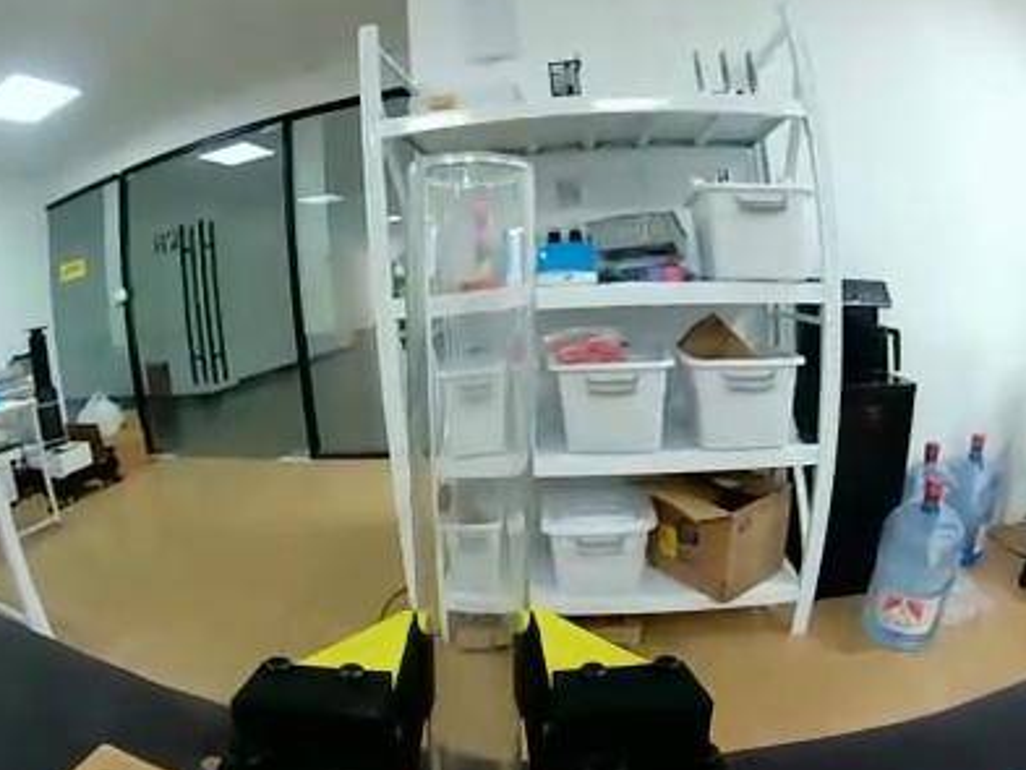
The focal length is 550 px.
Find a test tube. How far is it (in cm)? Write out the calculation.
Pixel: (471, 361)
Edges: (413, 537), (526, 537)
Apparent size = 526 − 413 = 113 px
True size ≈ 2.0 cm
Depth = focal length × true size / apparent size = 550 × 2.0 / 113 = 9.7 cm
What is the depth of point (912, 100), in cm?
129.0
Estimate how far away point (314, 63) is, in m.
2.958
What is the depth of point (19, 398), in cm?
268.2
